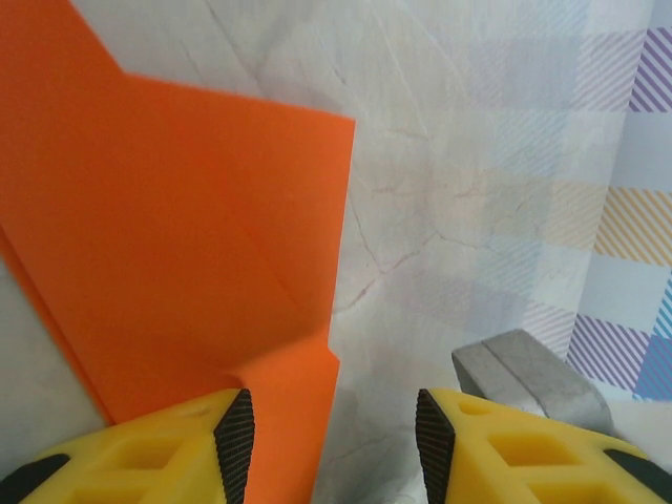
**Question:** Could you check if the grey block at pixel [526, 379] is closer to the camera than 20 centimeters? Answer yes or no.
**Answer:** Yes.

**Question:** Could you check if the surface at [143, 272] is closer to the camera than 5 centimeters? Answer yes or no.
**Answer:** No.

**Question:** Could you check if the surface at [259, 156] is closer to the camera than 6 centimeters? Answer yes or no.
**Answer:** No.

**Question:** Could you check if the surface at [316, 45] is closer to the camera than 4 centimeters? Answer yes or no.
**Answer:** No.

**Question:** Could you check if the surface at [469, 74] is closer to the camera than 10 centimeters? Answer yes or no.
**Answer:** No.

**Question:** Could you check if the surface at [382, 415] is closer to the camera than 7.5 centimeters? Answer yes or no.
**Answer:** No.

